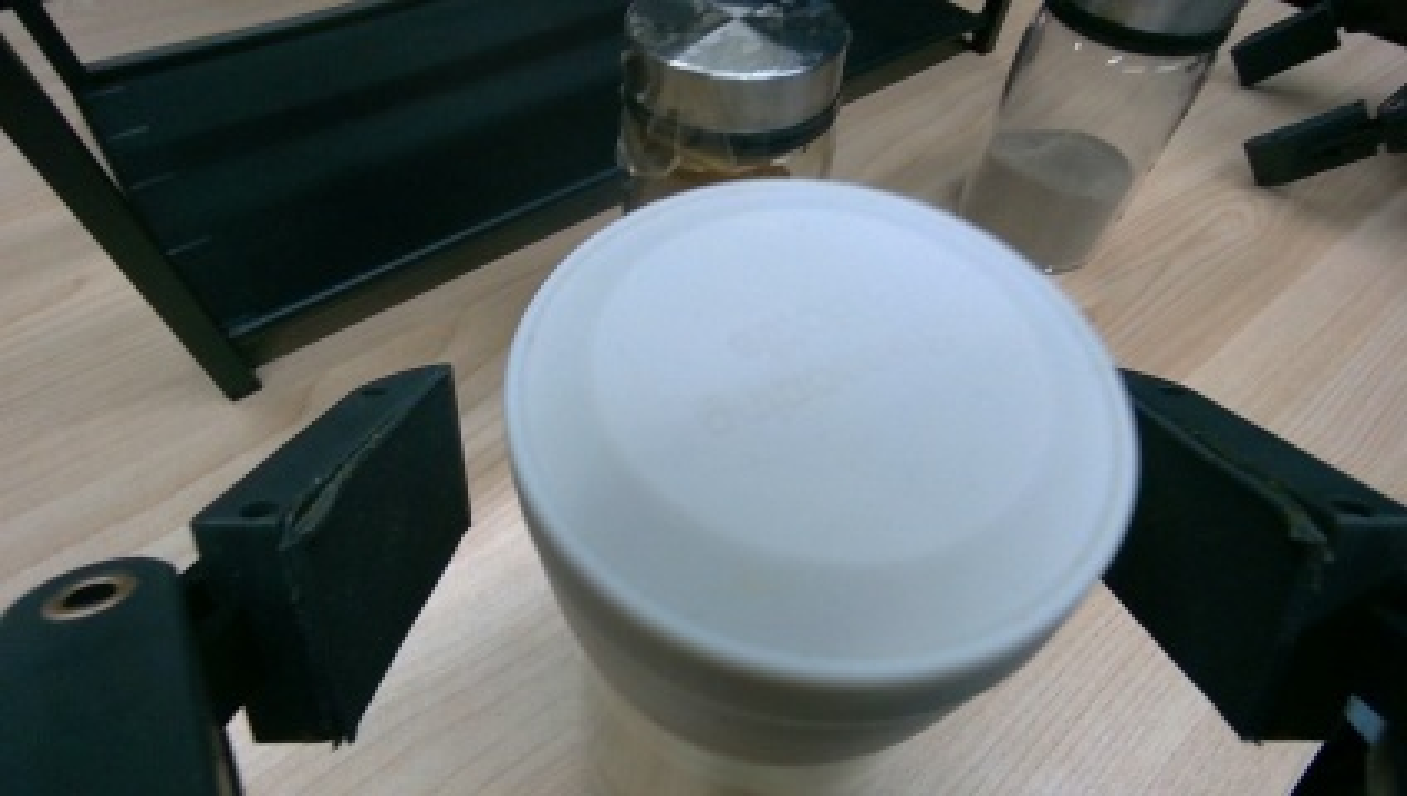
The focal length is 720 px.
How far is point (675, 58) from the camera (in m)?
0.161
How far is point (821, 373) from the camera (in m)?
0.063
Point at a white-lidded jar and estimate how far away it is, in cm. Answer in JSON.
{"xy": [821, 482], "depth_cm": 5.7}
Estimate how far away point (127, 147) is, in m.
0.285
